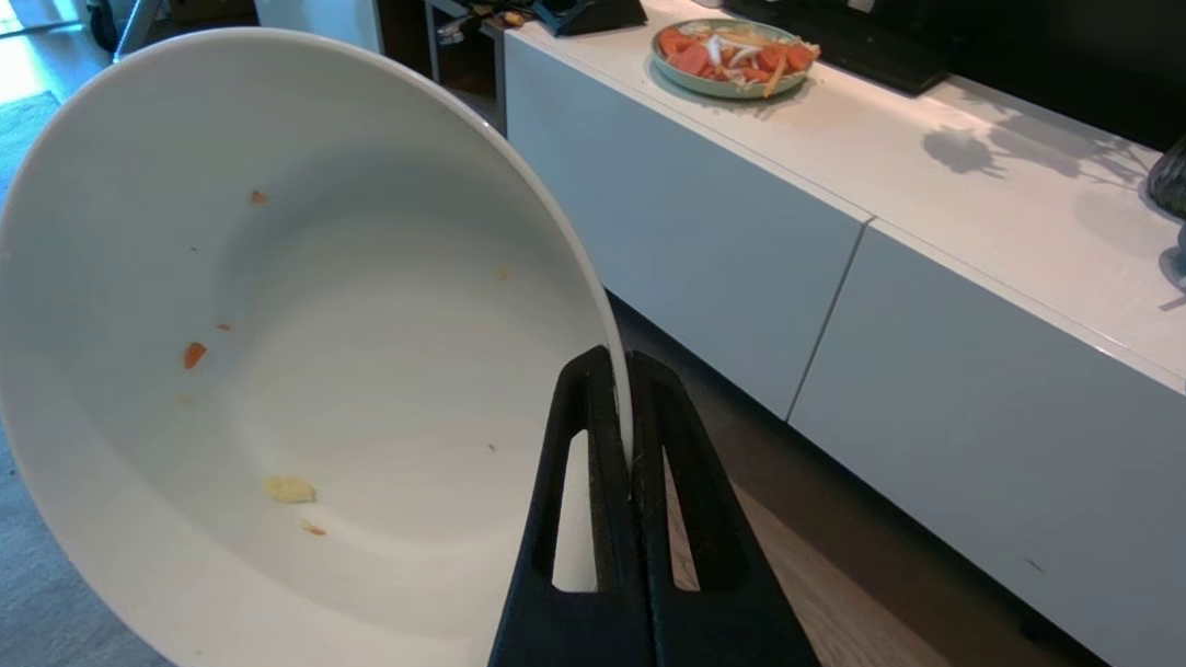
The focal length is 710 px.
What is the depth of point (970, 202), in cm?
69.7
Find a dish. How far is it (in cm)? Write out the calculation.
Position in the image: (732, 58)
Edges: (652, 52), (810, 64)
Span in pixels = sqrt((810 - 652)^2 + (64 - 52)^2) = 158 px
Actual span: about 18.6 cm
Depth = focal length * actual span / span in pixels = 710 * 18.6 / 158 = 83.6 cm
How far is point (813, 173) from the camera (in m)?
0.725
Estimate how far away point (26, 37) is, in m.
1.892
